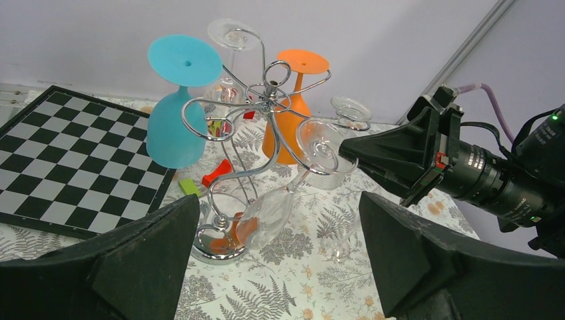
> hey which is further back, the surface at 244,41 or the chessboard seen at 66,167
The chessboard seen at 66,167
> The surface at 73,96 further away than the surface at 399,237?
Yes
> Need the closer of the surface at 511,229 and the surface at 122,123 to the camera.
The surface at 511,229
